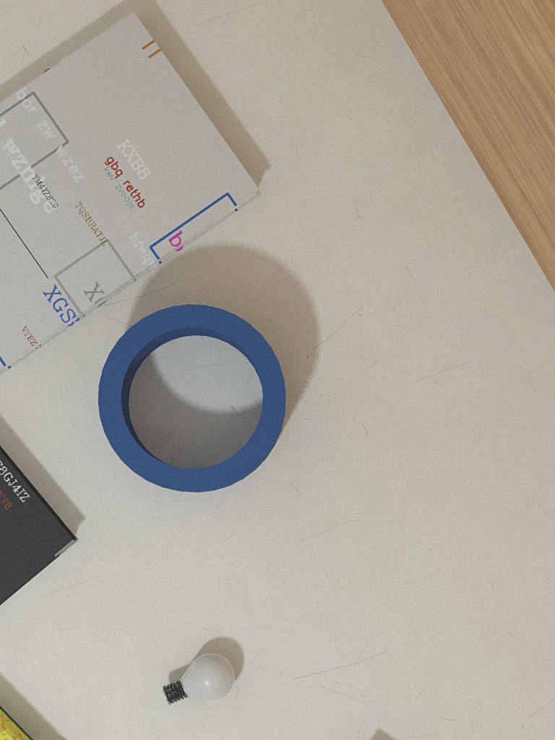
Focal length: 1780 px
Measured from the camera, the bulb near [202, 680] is 96.7 cm away.
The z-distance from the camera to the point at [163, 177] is 99.3 cm.
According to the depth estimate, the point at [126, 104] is 99.7 cm from the camera.
